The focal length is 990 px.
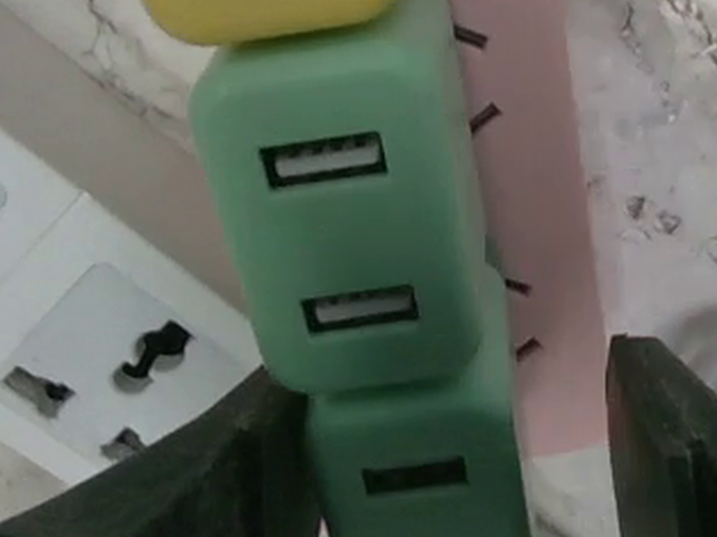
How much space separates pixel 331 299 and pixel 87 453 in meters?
0.088

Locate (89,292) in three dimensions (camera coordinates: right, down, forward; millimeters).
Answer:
(-41, 4, 163)

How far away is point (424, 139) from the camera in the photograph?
0.328ft

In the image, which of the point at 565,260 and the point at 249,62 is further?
the point at 565,260

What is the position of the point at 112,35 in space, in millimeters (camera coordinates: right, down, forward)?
(-41, -40, 174)

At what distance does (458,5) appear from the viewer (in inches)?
5.43

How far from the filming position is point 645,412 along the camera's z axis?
108 millimetres

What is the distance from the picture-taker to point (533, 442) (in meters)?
0.174

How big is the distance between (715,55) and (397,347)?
91 millimetres

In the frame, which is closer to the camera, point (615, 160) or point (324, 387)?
point (324, 387)

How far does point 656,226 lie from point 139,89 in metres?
0.097

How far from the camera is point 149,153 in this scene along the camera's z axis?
0.174m

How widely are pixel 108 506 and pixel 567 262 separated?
89 millimetres

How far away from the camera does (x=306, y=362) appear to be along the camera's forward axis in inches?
4.49

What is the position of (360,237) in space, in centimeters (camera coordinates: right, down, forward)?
(0.1, -0.3, 10.6)

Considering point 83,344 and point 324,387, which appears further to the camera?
point 83,344

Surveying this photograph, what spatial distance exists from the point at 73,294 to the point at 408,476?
0.068 m

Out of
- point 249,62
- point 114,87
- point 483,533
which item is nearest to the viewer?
point 249,62

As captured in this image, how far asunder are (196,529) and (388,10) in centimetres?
5.3

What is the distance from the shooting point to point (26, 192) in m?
0.156

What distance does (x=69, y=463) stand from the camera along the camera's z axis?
180 mm

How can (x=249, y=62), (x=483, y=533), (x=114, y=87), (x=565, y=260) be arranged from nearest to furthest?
(x=249, y=62) < (x=483, y=533) < (x=565, y=260) < (x=114, y=87)

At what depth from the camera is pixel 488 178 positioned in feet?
0.492
